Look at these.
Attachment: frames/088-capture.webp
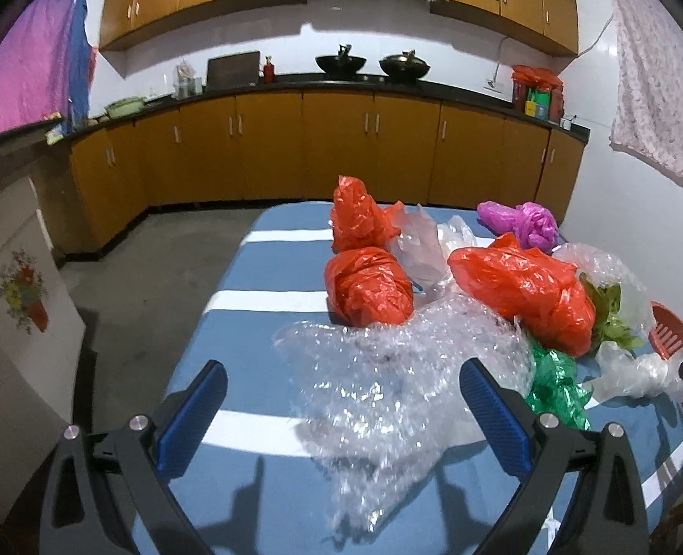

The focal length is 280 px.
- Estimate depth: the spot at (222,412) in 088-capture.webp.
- 6.7 inches
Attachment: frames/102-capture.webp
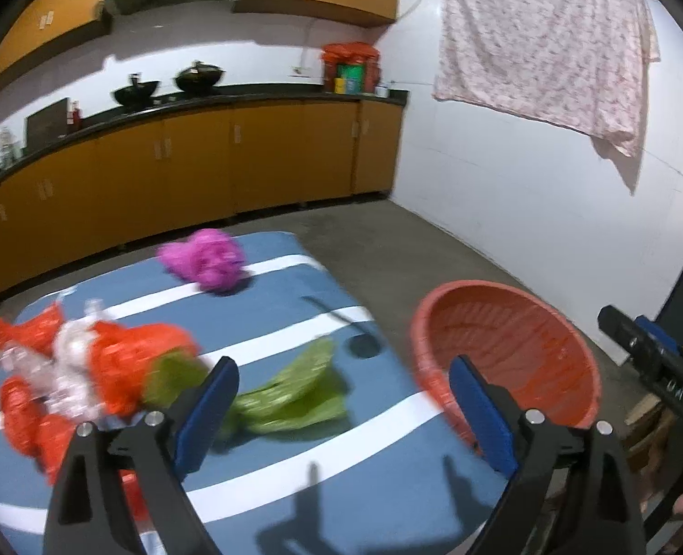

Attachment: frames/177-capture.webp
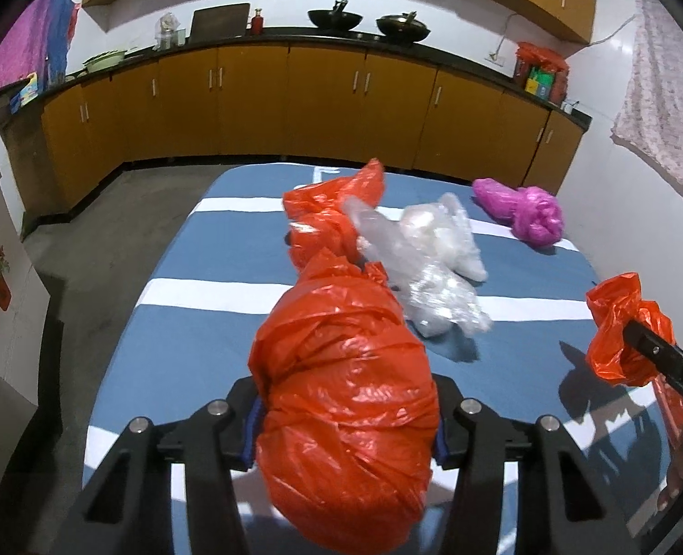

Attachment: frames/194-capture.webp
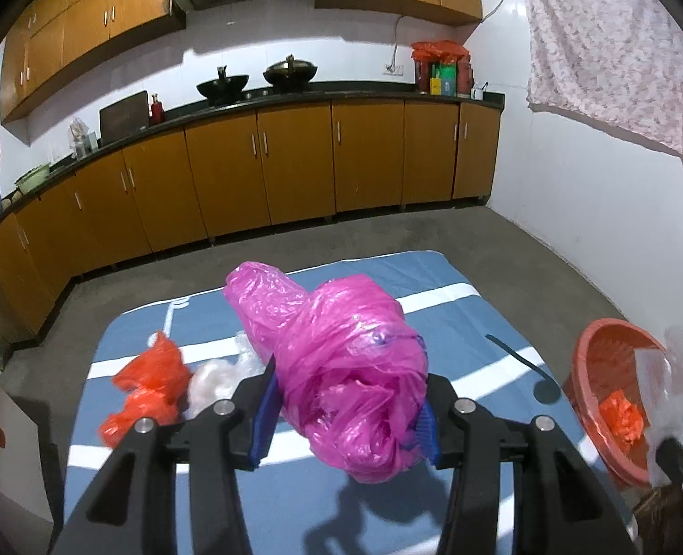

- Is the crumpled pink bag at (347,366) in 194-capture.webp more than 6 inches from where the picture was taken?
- no
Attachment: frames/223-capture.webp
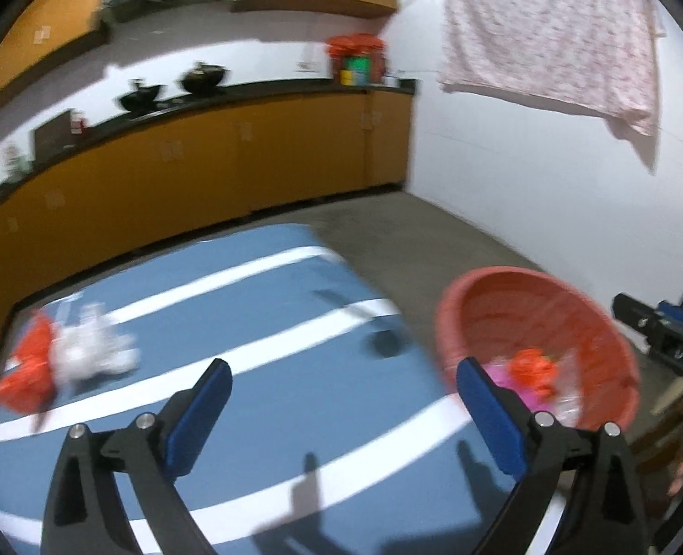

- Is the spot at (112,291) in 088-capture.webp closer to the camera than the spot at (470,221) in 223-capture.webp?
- yes
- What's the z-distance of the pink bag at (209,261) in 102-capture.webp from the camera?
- 12.1 inches
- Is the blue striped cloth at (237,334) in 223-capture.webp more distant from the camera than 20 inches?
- no
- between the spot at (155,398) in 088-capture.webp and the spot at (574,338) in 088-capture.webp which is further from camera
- the spot at (155,398) in 088-capture.webp
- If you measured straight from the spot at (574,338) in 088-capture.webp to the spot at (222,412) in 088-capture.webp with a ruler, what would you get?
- 10.8 inches
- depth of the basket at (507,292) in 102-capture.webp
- 15.2 inches
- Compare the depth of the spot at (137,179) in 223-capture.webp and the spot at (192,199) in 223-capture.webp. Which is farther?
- the spot at (192,199) in 223-capture.webp
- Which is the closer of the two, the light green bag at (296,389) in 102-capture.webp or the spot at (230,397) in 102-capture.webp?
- the spot at (230,397) in 102-capture.webp
